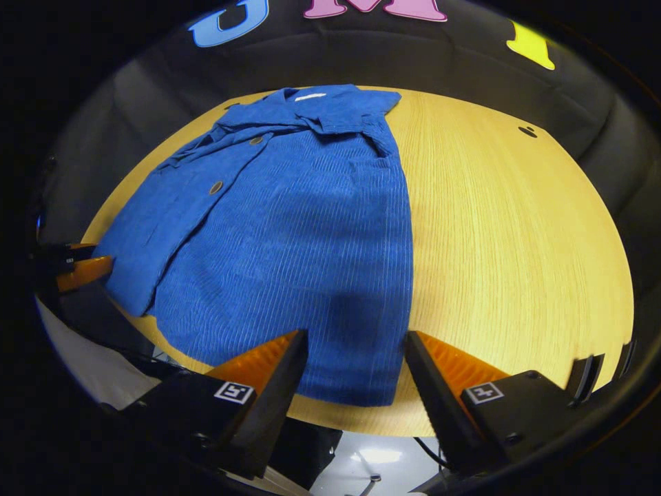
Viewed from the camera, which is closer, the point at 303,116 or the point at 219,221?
the point at 219,221

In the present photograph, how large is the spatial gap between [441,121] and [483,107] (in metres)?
0.286

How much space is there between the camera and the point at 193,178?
0.906ft

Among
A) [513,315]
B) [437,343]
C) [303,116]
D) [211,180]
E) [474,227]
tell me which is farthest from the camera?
[303,116]

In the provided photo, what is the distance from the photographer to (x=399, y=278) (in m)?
0.163

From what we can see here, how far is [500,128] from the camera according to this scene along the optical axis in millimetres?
315

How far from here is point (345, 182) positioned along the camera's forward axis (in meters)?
0.228

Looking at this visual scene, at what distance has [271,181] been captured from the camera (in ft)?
0.802

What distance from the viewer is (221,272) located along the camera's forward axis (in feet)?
0.615

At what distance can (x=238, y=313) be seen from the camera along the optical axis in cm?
16.4

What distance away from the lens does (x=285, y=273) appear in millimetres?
179

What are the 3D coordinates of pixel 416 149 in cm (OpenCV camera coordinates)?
(12.0, -16.1, 26.9)

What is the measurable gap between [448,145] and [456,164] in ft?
0.198

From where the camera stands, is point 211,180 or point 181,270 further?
point 211,180

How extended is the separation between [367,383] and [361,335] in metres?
0.042

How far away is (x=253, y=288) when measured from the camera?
0.575 feet

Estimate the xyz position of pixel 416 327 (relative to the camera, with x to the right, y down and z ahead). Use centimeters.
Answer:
(6.5, 6.9, 15.0)

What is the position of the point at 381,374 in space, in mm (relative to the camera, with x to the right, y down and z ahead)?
(34, 100, 128)

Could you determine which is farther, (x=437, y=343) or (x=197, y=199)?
(x=197, y=199)

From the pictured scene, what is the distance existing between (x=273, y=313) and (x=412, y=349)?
107 millimetres

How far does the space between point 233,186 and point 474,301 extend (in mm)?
298

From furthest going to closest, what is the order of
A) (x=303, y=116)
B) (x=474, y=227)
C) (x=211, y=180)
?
(x=303, y=116) → (x=211, y=180) → (x=474, y=227)

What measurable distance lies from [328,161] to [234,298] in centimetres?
20.2
